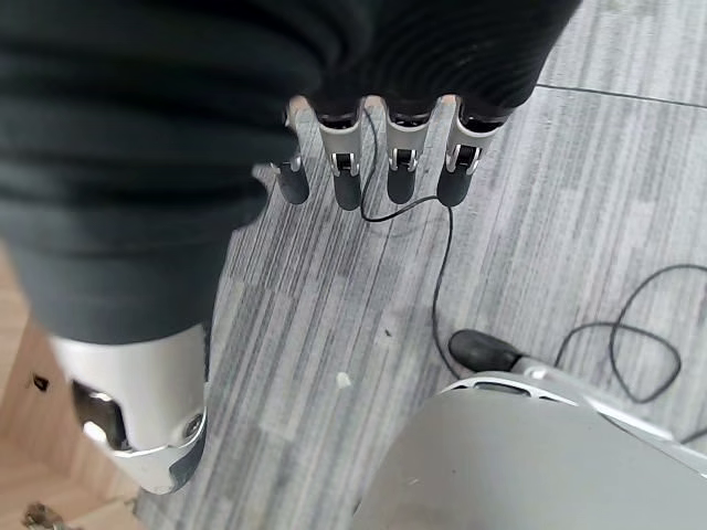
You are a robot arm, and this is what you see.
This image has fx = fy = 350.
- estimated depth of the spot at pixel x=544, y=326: 570 mm
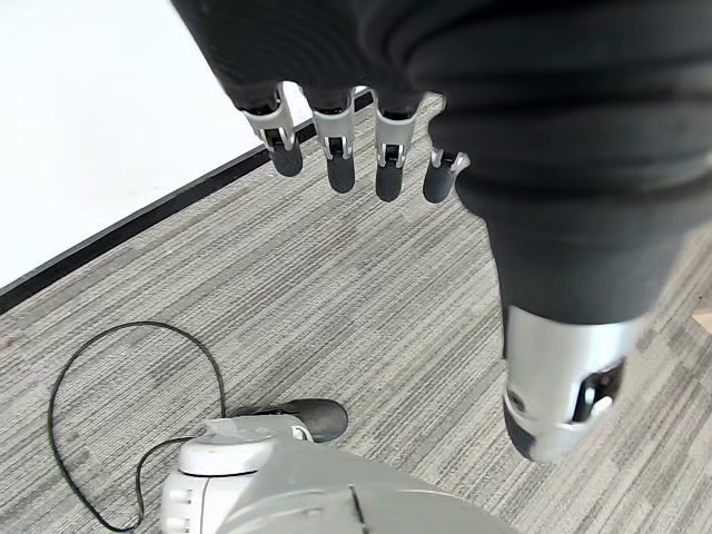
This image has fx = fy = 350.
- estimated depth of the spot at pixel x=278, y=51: 71 mm
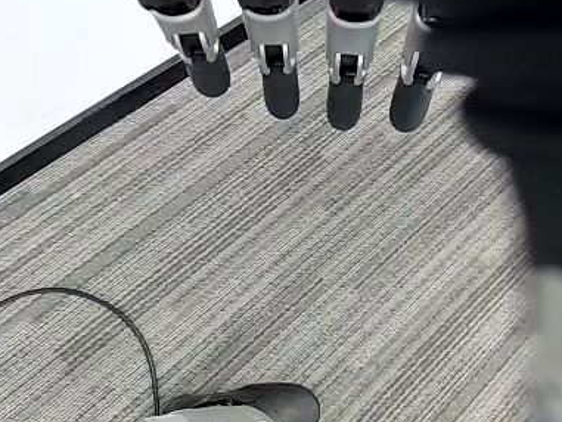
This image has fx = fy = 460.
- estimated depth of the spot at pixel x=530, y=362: 616 mm
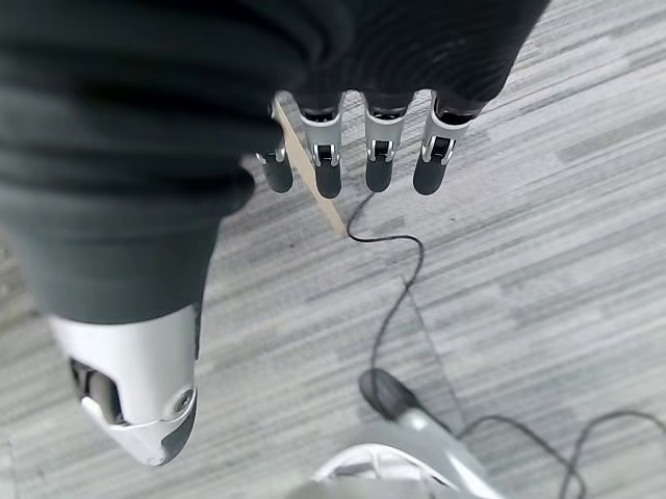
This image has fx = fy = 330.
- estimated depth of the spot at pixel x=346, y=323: 649 mm
